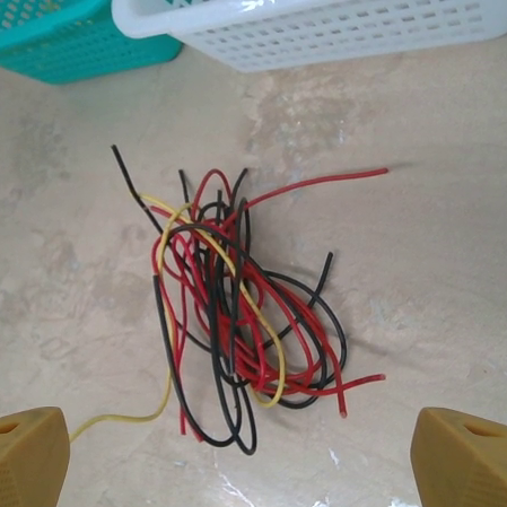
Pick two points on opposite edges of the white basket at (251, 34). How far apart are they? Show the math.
True span ~ 21.5 cm
Edges: (132, 36), (497, 36)
Apparent span = 497 - 132 = 365 px
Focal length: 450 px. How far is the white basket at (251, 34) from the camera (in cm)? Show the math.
Depth = focal length * true span / apparent span = 450 * 21.5 / 365 = 26.5 cm
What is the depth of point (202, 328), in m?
0.313
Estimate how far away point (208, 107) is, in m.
0.370
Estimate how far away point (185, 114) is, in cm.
38.2
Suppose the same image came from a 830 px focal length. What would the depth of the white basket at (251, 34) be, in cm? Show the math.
Depth = focal length * true span / apparent span = 830 * 21.5 / 365 = 48.9 cm
